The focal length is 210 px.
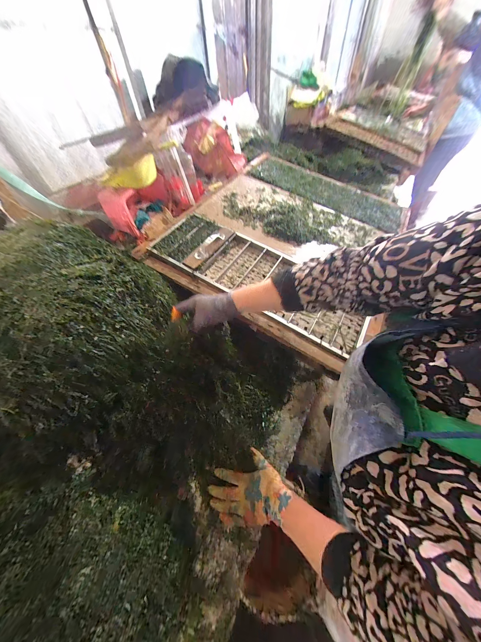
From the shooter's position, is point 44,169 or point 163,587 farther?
point 44,169

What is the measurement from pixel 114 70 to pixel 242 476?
4.673 ft

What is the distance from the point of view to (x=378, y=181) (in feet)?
5.16

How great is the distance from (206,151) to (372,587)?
1363 millimetres

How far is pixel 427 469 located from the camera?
189 mm

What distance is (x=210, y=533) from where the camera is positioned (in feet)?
1.44

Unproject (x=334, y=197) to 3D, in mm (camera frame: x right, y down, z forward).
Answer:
(447, -588, 1003)

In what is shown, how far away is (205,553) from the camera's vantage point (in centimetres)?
41.8

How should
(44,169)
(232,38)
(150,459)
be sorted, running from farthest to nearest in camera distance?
(232,38) > (44,169) > (150,459)

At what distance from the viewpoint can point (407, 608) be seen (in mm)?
196

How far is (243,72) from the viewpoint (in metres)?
1.59

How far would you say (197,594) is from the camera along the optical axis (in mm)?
386

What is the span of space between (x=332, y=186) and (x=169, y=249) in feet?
3.08

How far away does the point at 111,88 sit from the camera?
0.83 meters

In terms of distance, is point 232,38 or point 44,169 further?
point 232,38

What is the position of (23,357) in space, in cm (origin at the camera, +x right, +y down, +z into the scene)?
(-42.9, 7.1, 41.5)

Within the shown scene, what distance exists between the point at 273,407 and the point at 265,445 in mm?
94

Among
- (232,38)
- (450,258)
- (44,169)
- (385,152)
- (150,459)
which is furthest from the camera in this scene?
(385,152)

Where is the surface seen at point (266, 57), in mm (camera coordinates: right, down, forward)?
(191, -1959, 1566)

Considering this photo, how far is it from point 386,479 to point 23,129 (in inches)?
52.12

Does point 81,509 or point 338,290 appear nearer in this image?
point 338,290

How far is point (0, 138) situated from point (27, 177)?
0.11 metres

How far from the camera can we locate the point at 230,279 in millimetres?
685
